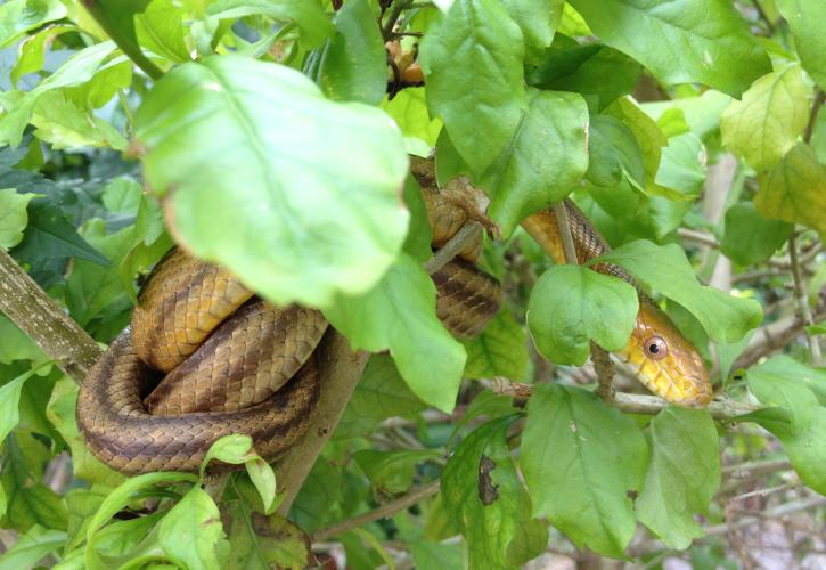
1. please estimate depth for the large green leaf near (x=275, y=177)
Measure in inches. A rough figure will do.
13 in, roughly.
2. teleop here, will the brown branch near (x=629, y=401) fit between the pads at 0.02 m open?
yes
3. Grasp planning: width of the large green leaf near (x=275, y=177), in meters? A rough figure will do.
I'd say 0.05 m.
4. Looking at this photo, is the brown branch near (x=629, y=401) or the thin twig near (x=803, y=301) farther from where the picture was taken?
It's the thin twig.
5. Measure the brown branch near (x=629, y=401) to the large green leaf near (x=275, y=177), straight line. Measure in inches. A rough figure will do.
Somewhere around 9 in.
